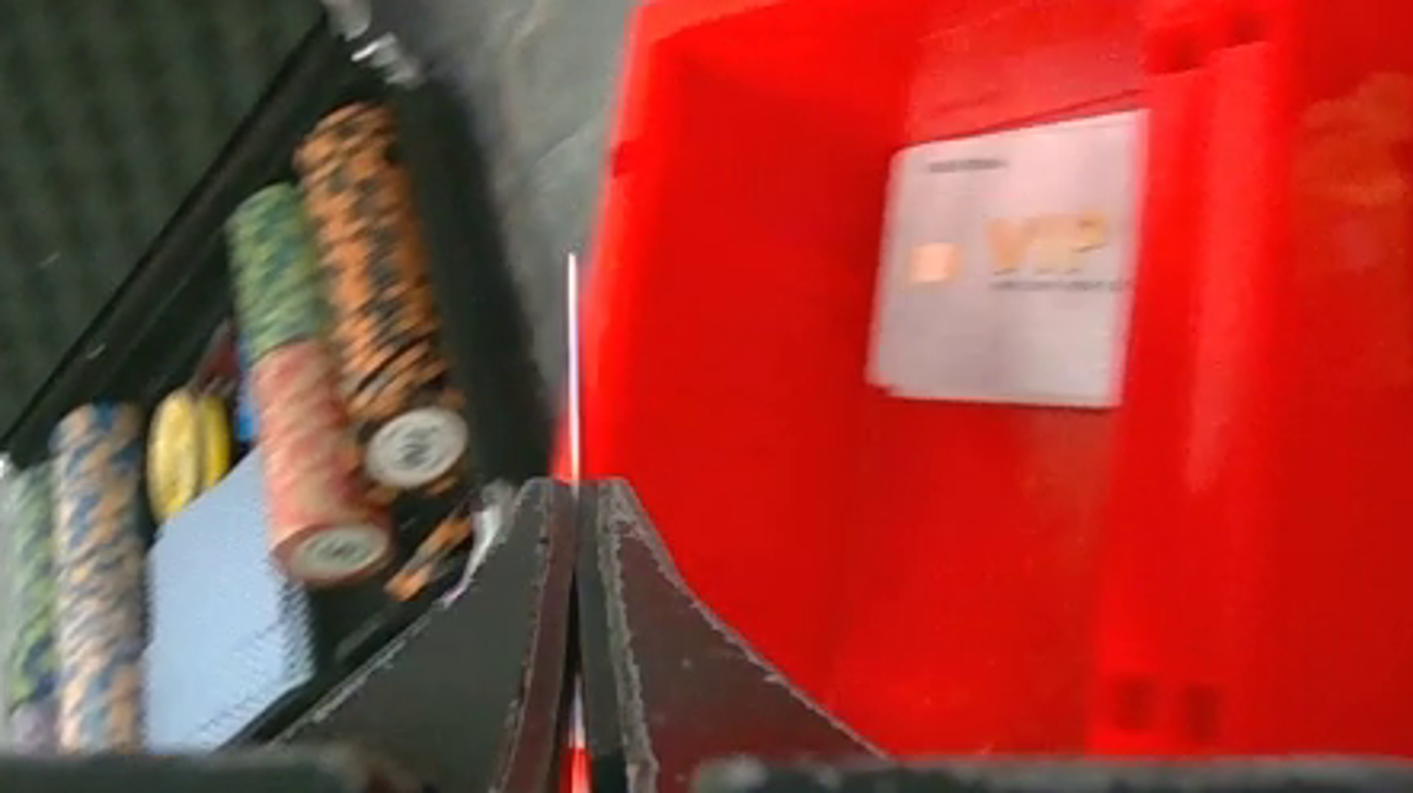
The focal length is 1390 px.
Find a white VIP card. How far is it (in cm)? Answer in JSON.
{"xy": [1018, 203], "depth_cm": 28.1}
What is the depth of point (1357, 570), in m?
0.184
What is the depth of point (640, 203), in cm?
26.8
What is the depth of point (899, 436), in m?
0.298
